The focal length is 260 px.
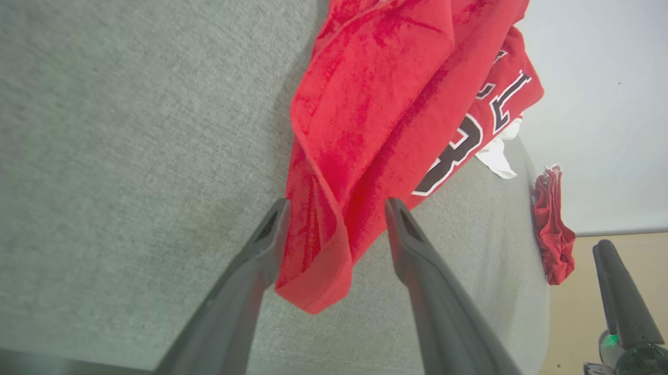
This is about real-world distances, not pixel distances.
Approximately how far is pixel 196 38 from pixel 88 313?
118mm

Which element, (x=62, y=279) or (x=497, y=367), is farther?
(x=62, y=279)

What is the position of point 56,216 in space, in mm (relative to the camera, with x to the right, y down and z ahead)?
(-97, 10, 86)

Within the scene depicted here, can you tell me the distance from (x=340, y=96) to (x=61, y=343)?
15.9 cm

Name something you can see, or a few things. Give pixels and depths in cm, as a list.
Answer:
- hem (312, 298): 12.8 cm

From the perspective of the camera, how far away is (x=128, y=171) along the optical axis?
0.100m

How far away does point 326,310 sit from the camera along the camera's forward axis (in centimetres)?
15.2

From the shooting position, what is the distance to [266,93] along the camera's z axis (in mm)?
135

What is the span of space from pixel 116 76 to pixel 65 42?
1.8 cm

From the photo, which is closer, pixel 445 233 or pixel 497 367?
pixel 497 367

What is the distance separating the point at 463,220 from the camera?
10.58 inches

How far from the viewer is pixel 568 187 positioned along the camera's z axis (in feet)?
2.919

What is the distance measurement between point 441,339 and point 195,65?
13.6 cm

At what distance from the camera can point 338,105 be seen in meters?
0.150

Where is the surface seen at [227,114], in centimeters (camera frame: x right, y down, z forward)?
(-4.9, -3.4, 12.3)

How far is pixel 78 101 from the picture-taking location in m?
0.091

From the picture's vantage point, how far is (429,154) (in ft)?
0.534
